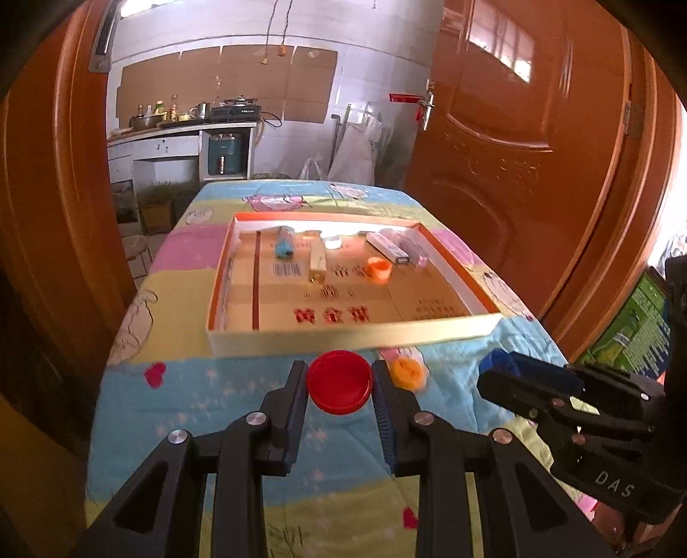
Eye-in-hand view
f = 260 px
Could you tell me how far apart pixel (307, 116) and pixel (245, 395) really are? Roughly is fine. I get 213 centimetres.
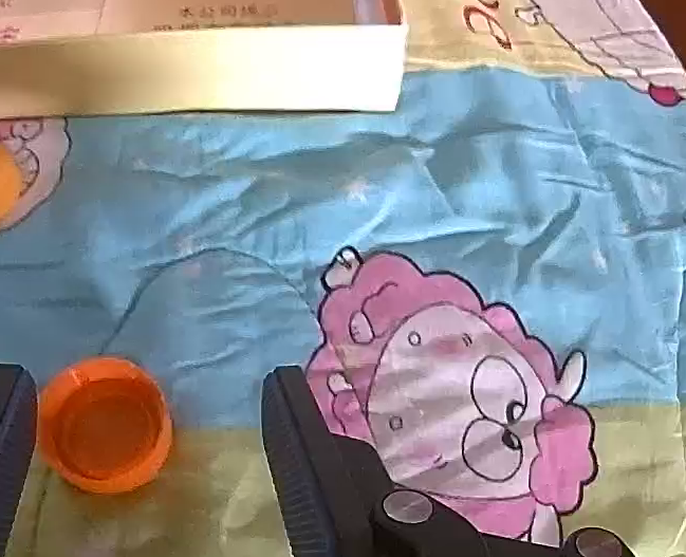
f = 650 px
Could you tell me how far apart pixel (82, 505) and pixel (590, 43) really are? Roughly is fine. I get 25 centimetres.
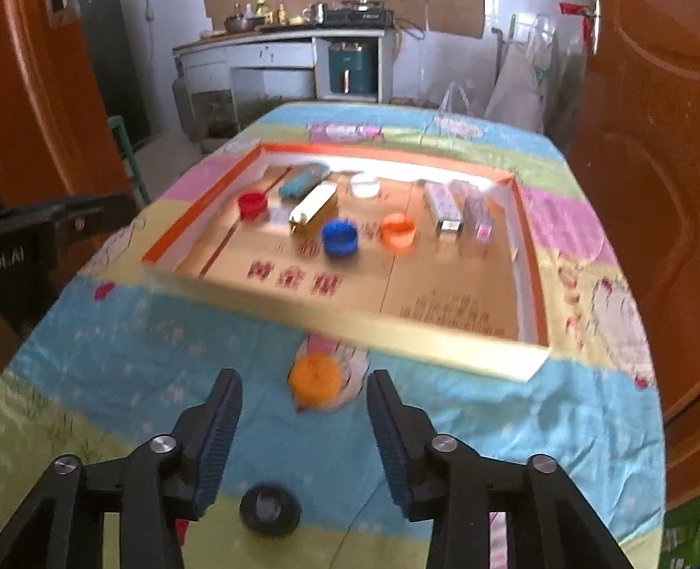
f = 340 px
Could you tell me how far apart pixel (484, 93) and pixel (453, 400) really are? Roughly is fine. I get 203 centimetres.
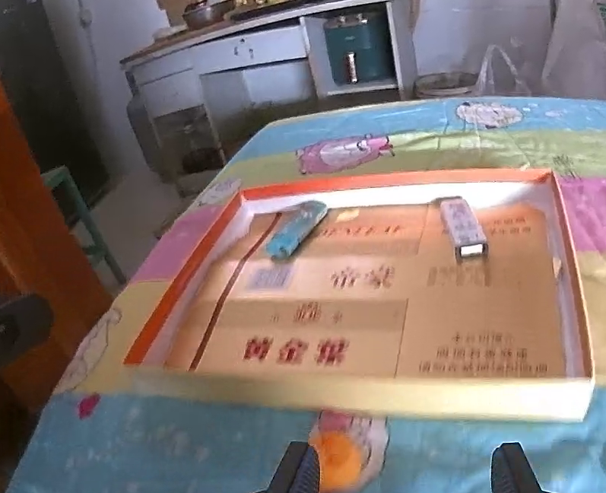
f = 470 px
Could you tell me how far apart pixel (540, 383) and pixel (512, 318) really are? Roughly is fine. I get 8 centimetres.
